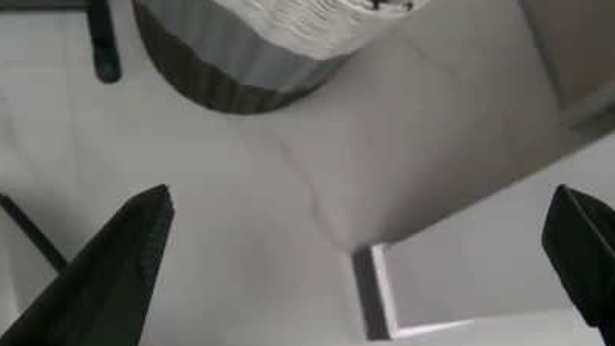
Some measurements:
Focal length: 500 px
Input: How much more depth does the spot at pixel <376, 226> have than the spot at pixel <30, 195> in inches? Digits only.
Output: 5.6
Input: How much more depth does the spot at pixel <583, 5> have than the spot at pixel <214, 6> in inches? Digits only.
Output: 18.1
Input: What depth does the camera see the spot at pixel <410, 125> at in inches? Digits only.
Output: 39.8
Input: From where this photo was taken, how far away is the spot at pixel <235, 251> in inches? Digits only.
Output: 33.1
Input: What is the depth value of the spot at pixel <121, 36> in inches? Digits only.
Output: 35.6
